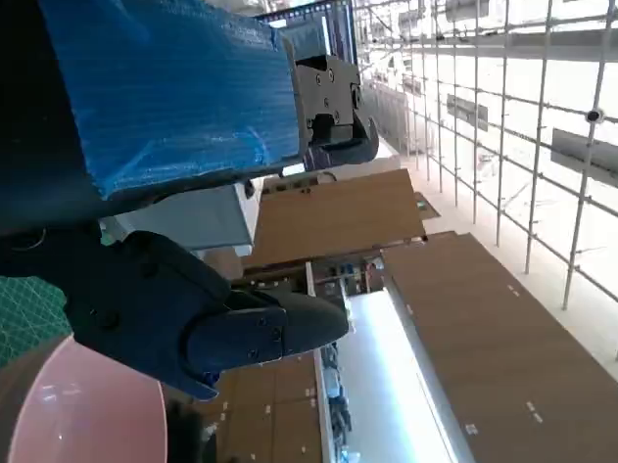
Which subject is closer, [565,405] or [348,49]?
[348,49]

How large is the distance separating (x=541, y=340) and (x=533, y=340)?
40mm

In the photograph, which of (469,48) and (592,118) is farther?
(469,48)

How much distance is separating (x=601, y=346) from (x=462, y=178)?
6.859 feet

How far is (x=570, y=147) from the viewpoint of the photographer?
8.134 feet

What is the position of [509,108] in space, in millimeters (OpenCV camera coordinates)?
(1605, -987, 3057)

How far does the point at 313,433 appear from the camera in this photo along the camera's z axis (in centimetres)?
198.1

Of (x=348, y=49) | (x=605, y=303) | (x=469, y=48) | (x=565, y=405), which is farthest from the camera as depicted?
(x=469, y=48)

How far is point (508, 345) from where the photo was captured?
212.7 centimetres

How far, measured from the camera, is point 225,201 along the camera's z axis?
3.296 feet

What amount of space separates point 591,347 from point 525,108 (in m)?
1.718

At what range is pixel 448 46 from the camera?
3.697 m

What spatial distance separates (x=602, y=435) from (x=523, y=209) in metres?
1.908

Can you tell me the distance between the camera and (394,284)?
279.4 cm

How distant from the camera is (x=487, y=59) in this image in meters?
3.213

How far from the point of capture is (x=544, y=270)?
2.981 meters

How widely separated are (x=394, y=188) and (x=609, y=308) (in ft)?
6.935

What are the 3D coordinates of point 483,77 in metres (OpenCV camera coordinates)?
(1.512, -1.333, 3.318)

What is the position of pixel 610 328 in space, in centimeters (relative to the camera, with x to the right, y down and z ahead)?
(188.1, 60.5, 236.9)

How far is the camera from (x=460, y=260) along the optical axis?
287.5 centimetres

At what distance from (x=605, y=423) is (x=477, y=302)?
0.902 meters

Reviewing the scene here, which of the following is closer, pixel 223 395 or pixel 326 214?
pixel 223 395

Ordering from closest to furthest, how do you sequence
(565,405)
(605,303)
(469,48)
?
(565,405) < (605,303) < (469,48)
